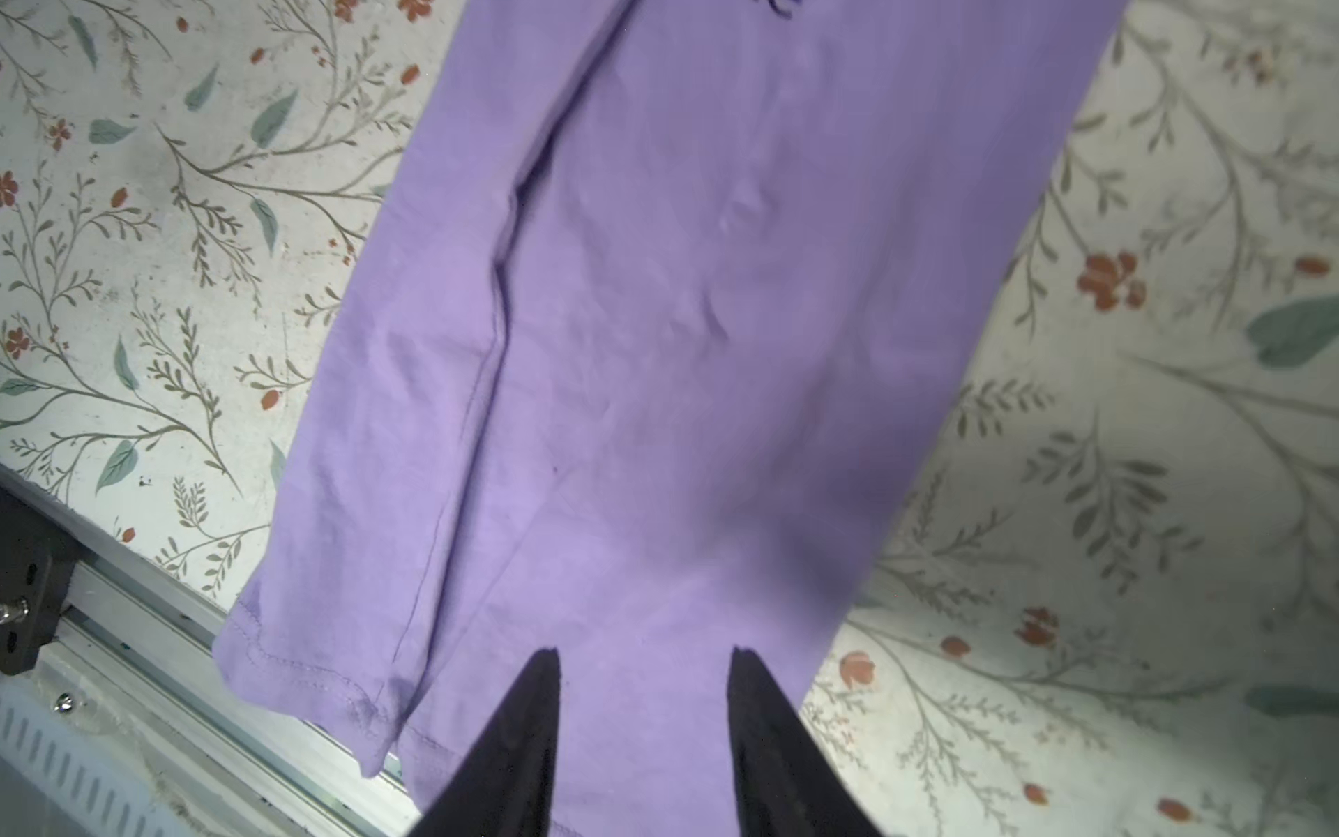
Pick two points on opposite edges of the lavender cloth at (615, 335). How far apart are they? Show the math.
Physical span ≈ 22.9 cm
Edge pixels: (375, 231), (917, 467)
Span in pixels = √((917 - 375)² + (467 - 231)²) = 591 px
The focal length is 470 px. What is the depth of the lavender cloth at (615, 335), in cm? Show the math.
Distance from the camera = focal length × physical span / span in pixels = 470 × 22.9 / 591 = 18.2 cm
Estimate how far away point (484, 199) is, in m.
0.189
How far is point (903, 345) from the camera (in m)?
0.157
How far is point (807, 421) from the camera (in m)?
0.163
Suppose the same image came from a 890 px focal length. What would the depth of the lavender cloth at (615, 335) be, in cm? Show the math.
Distance from the camera = focal length × physical span / span in pixels = 890 × 22.9 / 591 = 34.5 cm
